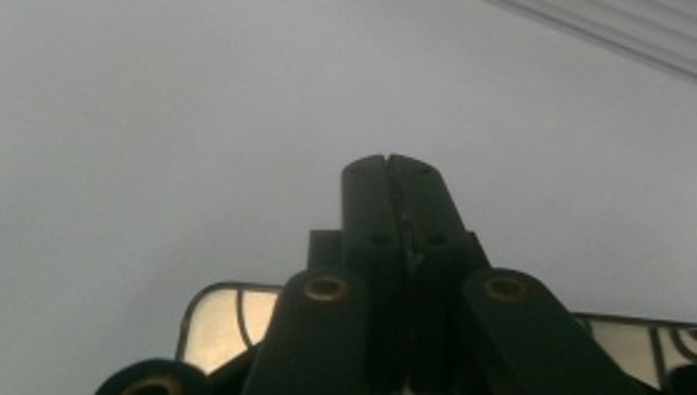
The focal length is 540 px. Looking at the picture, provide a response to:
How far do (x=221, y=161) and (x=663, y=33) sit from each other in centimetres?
15.5

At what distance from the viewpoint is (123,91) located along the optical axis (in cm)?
15.8

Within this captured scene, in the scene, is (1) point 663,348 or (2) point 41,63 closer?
(1) point 663,348

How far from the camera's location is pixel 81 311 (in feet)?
0.43

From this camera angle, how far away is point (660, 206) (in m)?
0.16

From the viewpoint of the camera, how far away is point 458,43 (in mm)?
177

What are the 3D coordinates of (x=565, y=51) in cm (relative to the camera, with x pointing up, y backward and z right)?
(4.9, -18.0, 7.2)

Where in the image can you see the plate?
[218,318]

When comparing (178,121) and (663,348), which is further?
(178,121)

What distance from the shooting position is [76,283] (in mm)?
134

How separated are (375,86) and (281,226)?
54 mm

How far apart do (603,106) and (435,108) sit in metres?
0.05

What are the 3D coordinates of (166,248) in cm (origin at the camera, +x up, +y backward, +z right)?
(-1.3, -14.0, -4.7)

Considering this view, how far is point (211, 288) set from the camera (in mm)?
136

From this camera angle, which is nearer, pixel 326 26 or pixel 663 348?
pixel 663 348

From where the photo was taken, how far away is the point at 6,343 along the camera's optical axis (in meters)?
0.13

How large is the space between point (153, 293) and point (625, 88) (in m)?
0.16

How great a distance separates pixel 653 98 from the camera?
175 millimetres
